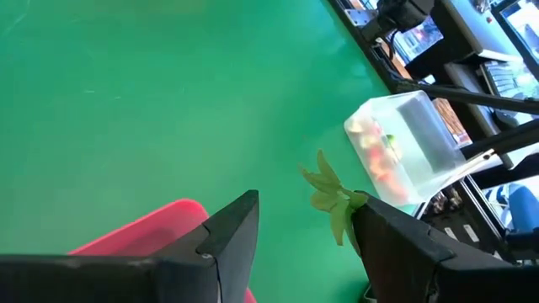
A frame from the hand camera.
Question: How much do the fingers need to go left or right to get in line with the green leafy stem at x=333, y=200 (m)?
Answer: My estimate is 0.015m right.

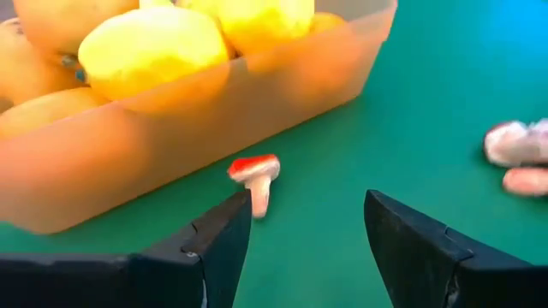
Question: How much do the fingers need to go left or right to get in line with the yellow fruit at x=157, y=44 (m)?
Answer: My estimate is 0.062m left.

